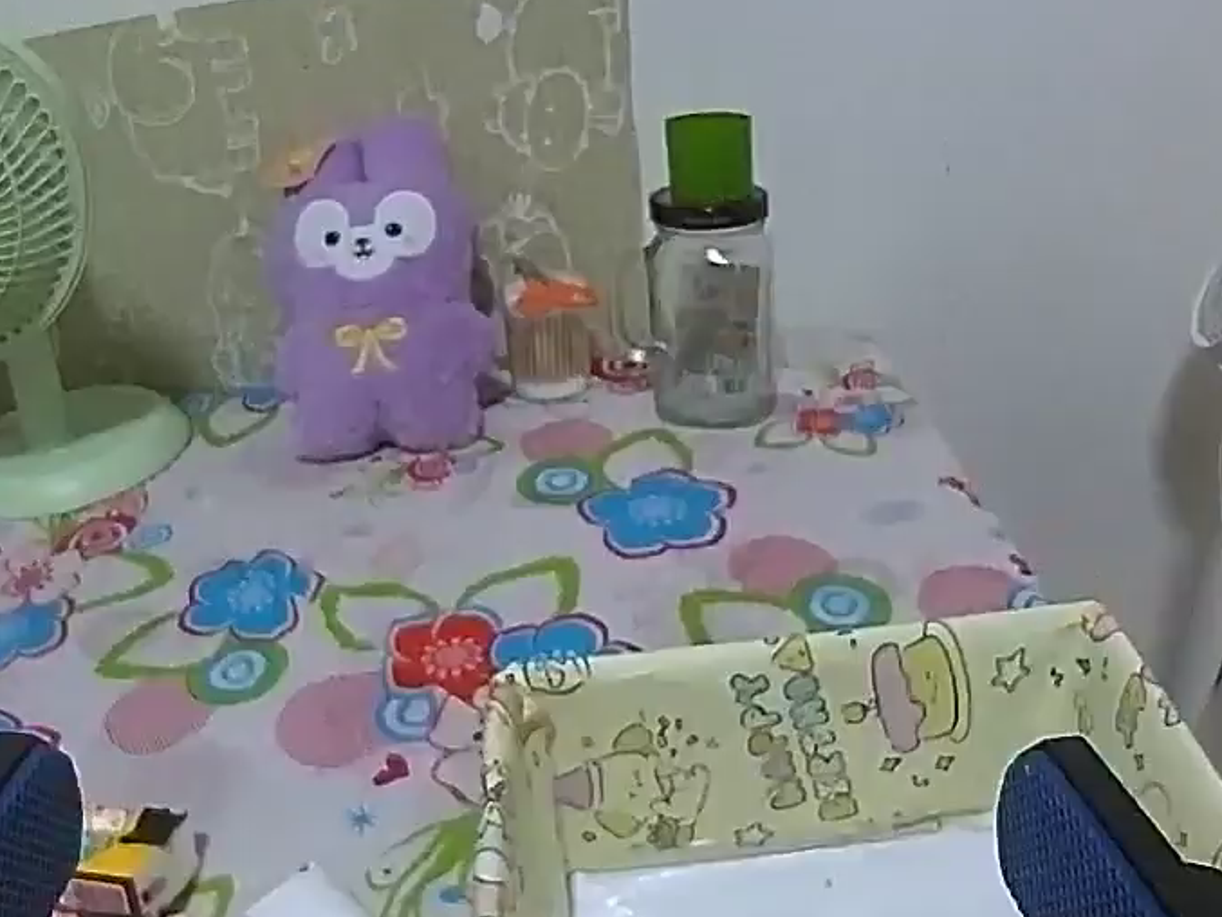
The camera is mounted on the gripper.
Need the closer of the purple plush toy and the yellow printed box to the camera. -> The yellow printed box
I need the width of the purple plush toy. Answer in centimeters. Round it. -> 12 cm
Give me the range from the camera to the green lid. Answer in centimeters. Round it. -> 63 cm
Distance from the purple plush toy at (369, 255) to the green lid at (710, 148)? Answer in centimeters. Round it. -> 22 cm
